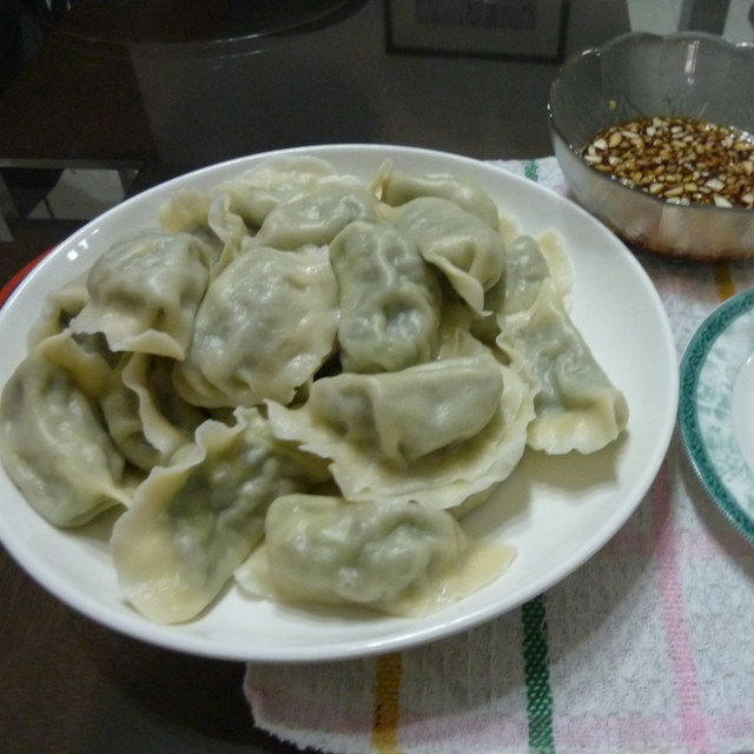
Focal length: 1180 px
Please determine how far apart the spot at [442, 563] and the spot at [355, 204] are. Use millimetres.
Answer: About 161 mm apart.
Report the depth value at the spot at [93, 416]. Use millimetres.
Answer: Roughly 442 mm from the viewpoint.
Could you estimate how far the dumpling at [368, 555] is from the camera, in millimetres?
Answer: 396 mm or so.
Tell me the distance from the camera to the spot at [355, 204]. Use millimetres.
Answer: Estimated at 482 mm.
Which lies at the greater depth: the spot at [527, 270] or the spot at [442, 563]?
Answer: The spot at [527, 270].
